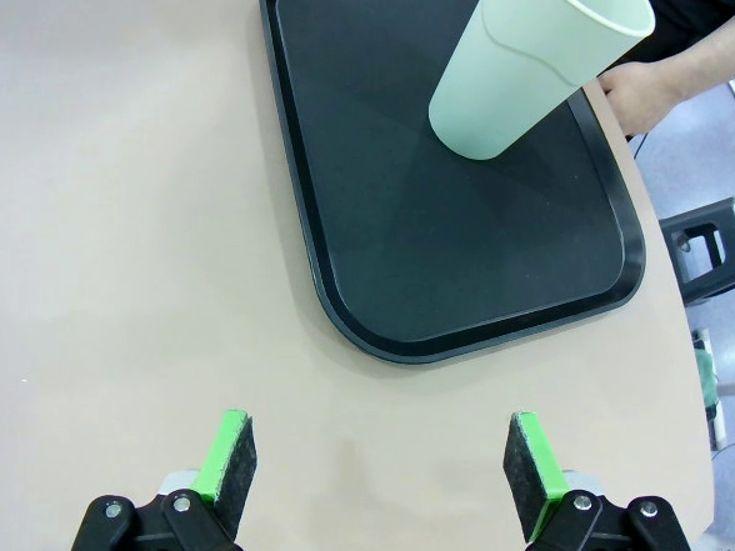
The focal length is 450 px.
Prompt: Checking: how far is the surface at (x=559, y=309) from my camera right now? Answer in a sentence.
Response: The surface at (x=559, y=309) has a depth from the camera of 299 mm.

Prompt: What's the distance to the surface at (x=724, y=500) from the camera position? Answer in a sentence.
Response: Relative to the camera, the surface at (x=724, y=500) sits at a depth of 1235 mm.

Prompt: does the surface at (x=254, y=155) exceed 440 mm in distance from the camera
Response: No.

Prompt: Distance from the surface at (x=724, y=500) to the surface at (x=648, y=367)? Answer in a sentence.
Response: The estimated distance from the surface at (x=724, y=500) to the surface at (x=648, y=367) is 1731 mm.

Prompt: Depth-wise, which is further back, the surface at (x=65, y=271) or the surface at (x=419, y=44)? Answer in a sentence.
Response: Of the surface at (x=65, y=271) and the surface at (x=419, y=44), the one sitting further away is the surface at (x=419, y=44).

